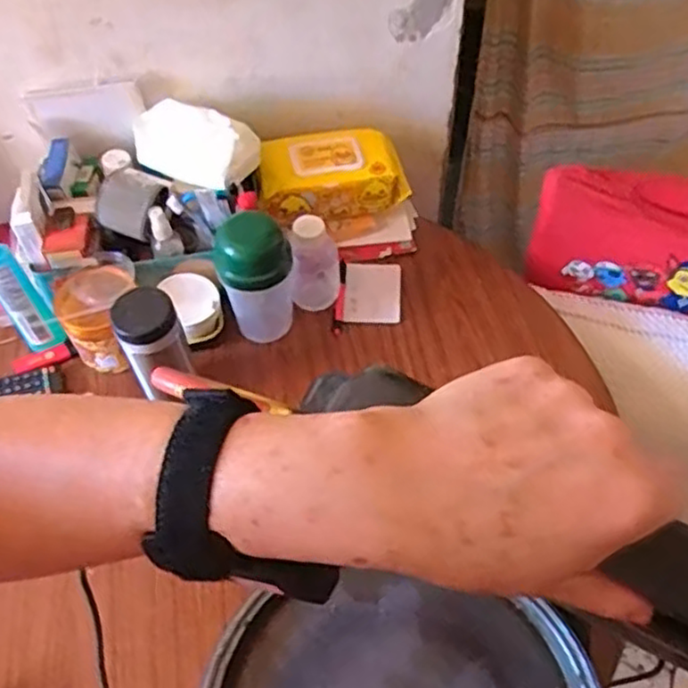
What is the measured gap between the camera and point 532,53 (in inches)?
44.52

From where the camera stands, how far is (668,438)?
945 millimetres

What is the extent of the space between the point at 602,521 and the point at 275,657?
0.475m

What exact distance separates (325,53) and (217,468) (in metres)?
0.749

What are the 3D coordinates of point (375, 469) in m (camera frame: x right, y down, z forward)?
(0.011, 0.044, 0.245)

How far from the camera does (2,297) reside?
0.808m

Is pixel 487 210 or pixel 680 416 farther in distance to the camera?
pixel 487 210

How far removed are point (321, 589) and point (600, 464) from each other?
133mm

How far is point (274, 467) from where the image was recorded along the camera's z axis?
24.9 centimetres

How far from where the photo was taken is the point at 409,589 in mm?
663

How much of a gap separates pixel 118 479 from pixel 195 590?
18.82 inches

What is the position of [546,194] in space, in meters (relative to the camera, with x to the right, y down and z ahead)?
(0.265, -0.195, 0.923)

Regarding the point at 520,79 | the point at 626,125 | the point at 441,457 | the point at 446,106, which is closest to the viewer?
the point at 441,457

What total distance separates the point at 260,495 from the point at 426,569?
6.4cm

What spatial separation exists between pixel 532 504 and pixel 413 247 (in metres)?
0.747

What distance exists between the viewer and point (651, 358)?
94.2 centimetres

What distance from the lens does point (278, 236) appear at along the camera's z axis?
2.576 feet

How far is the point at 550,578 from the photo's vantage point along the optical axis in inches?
10.27

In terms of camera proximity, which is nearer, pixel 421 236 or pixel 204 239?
pixel 204 239

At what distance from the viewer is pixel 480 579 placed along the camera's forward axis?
253 millimetres

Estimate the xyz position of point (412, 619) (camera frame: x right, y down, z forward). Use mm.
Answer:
(63, 254, 651)

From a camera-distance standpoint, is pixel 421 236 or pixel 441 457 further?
pixel 421 236

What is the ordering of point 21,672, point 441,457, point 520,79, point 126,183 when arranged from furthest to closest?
point 520,79
point 126,183
point 21,672
point 441,457
